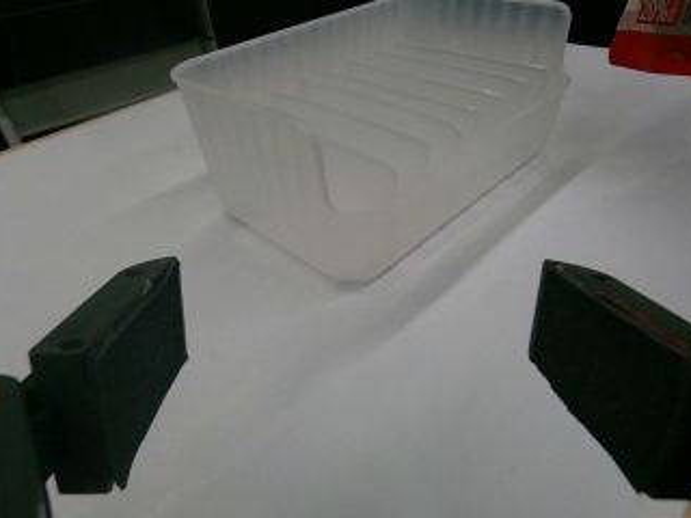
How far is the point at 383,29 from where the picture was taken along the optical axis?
0.36 metres

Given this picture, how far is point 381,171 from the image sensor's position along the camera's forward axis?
23.0 centimetres

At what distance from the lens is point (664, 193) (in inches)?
12.14

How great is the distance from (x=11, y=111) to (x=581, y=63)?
5.347 ft

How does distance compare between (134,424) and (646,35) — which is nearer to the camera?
(134,424)

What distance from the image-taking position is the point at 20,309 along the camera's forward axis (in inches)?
9.56

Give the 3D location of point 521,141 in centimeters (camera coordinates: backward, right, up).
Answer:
(-31.0, 11.3, 7.6)

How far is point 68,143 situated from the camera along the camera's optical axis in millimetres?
400

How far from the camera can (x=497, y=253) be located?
0.27m

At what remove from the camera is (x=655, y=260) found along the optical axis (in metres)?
0.26

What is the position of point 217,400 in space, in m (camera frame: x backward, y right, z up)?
(-0.199, -0.056, -0.061)

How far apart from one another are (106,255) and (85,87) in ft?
5.30

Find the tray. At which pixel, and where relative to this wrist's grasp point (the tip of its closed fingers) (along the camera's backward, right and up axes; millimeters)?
[374, 139], offset (-154, 14, 76)

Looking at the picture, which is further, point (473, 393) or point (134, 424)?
point (473, 393)

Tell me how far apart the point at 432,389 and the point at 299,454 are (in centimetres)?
6.2

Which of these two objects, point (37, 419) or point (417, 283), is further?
point (417, 283)

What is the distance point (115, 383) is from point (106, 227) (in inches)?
10.44

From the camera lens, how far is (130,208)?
0.32 m
